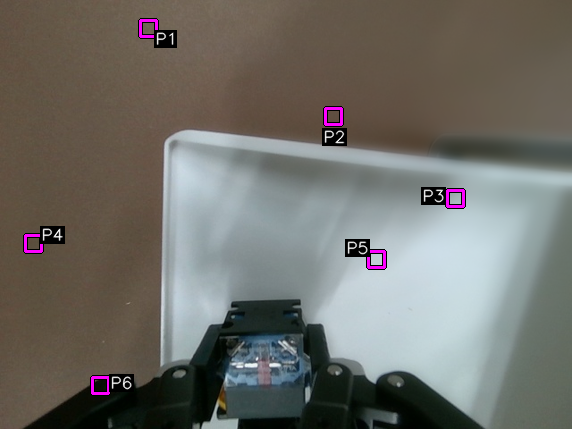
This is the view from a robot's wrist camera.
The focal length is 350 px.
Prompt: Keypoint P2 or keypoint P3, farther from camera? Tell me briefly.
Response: Probably keypoint P2.

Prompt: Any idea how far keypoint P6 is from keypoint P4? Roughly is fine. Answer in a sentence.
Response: It comes to 158 mm.

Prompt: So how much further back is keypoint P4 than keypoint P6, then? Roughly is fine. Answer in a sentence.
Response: That's about 113 mm.

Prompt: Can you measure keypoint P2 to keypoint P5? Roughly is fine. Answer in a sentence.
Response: They're about 106 mm apart.

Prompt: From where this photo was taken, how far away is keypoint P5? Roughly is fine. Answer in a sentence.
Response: Keypoint P5 sits about 189 mm away.

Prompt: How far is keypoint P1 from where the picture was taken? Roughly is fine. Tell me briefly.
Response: 201 mm.

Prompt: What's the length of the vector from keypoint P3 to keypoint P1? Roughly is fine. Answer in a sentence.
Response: My estimate is 198 mm.

